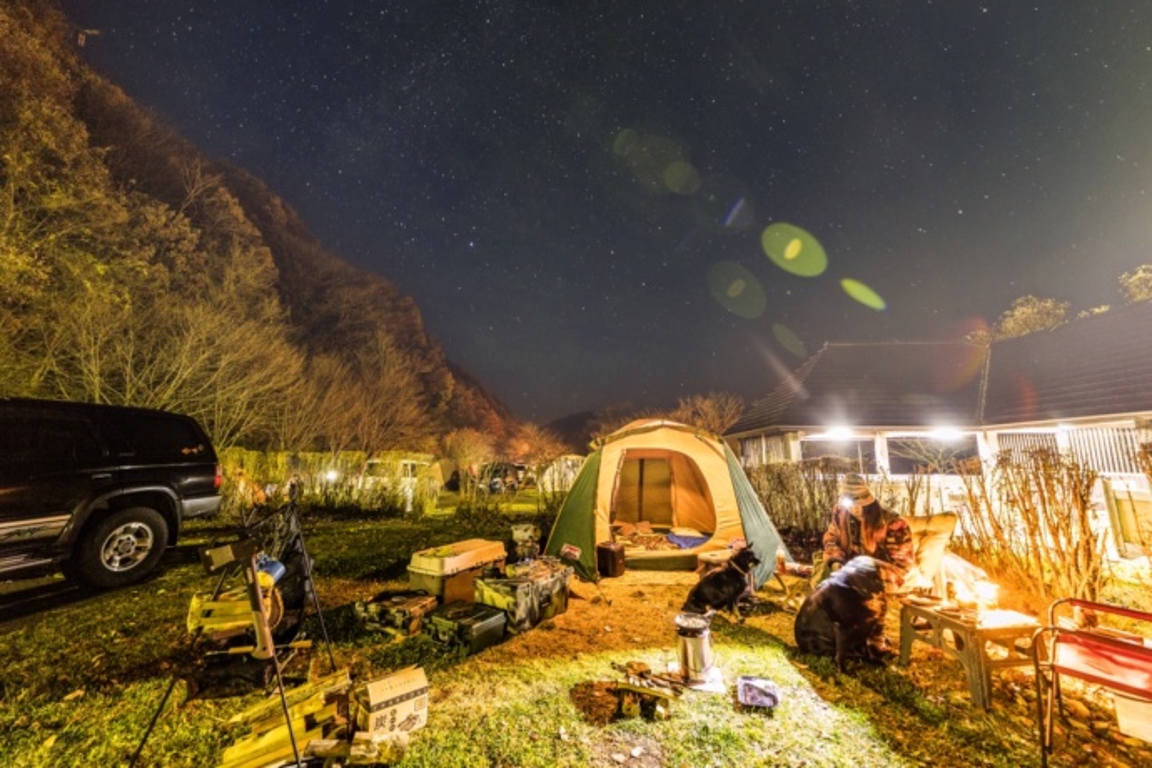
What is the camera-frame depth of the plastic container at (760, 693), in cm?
349.6
